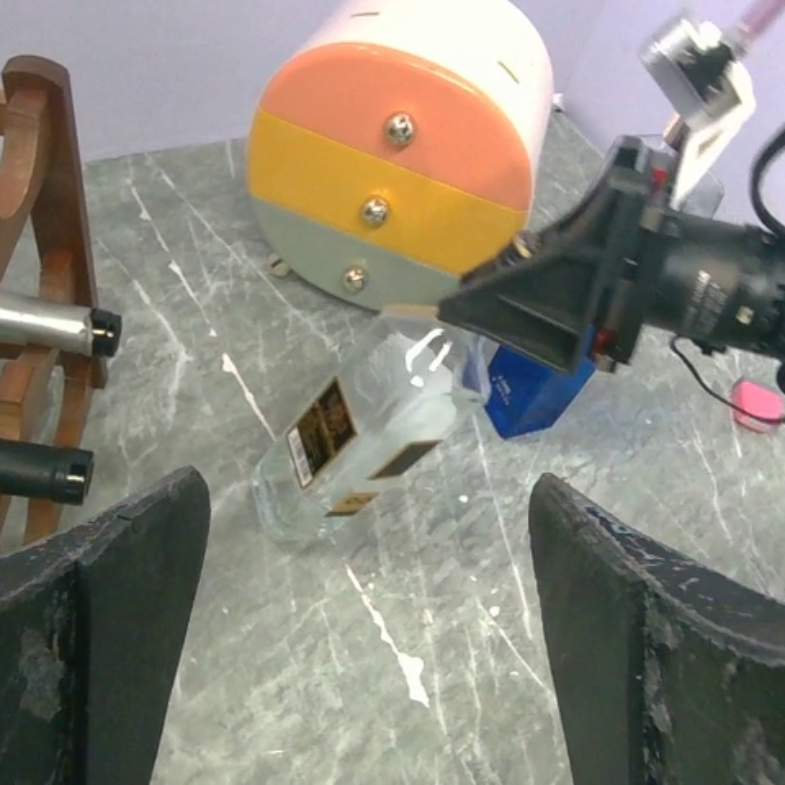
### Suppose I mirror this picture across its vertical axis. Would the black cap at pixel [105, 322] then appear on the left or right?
Right

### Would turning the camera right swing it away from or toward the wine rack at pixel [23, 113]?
Away from

